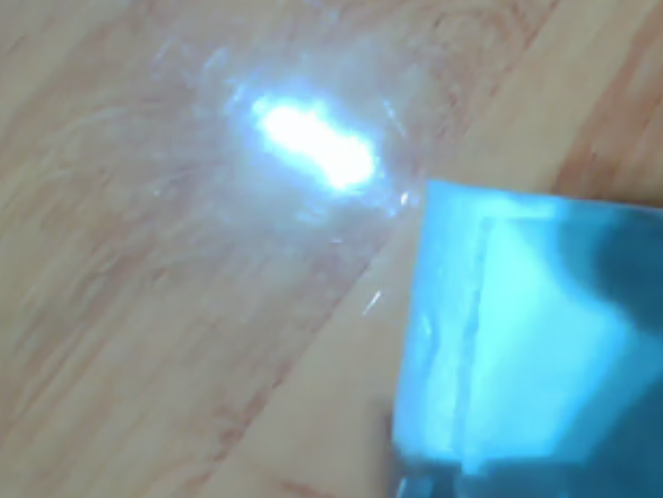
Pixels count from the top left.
Pixel x=325, y=155 lies at roughly 283 mm from the camera.
Checking the table at x=63, y=275 against pixel x=543, y=496, the one with less depth is pixel x=543, y=496.
Weighing the toilet paper at x=597, y=374 against pixel x=387, y=33 for camera distance, the nearer is the toilet paper at x=597, y=374.
The difference in camera distance, pixel x=170, y=142 minus pixel x=494, y=196, is 93 mm.
